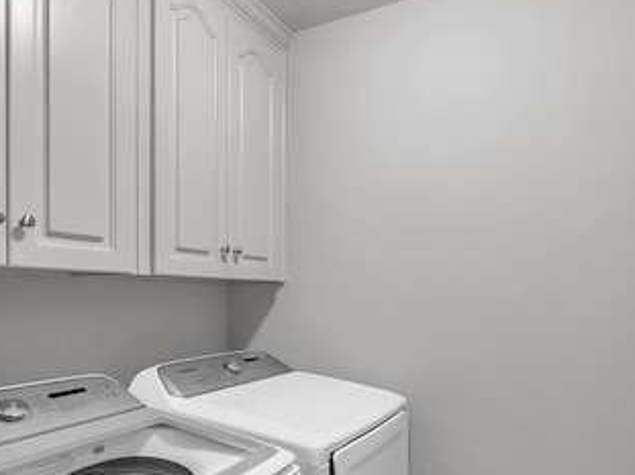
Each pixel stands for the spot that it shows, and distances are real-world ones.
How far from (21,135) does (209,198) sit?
2.12ft

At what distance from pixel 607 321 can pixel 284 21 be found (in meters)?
1.67

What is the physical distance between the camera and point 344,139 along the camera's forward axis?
81.7 inches

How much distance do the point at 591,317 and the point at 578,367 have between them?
0.17 m

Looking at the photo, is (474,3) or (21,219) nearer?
(21,219)

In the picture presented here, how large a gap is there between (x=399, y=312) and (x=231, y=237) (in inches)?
26.9

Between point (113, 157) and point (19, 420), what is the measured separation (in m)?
0.71

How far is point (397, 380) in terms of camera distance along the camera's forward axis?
6.13ft

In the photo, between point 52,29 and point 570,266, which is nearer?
point 52,29

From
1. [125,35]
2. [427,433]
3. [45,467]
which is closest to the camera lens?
[45,467]

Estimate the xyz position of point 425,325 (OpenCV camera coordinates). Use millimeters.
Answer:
(404, 331, 1834)

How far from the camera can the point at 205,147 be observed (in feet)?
5.74

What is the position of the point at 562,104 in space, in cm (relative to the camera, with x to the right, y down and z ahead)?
(80, -42, 167)

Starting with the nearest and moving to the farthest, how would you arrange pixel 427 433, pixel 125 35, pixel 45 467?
pixel 45 467
pixel 125 35
pixel 427 433

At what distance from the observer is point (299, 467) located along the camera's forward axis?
3.95ft

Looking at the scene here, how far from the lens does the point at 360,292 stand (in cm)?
198

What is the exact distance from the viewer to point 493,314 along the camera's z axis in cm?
172

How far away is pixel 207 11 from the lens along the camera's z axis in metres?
1.79

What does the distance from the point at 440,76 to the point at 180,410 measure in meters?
1.45

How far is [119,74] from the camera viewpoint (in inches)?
57.1

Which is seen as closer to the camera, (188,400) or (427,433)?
(188,400)

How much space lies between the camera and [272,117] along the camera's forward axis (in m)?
2.15

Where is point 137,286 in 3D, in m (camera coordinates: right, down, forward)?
(-0.66, 0.19, 1.89)
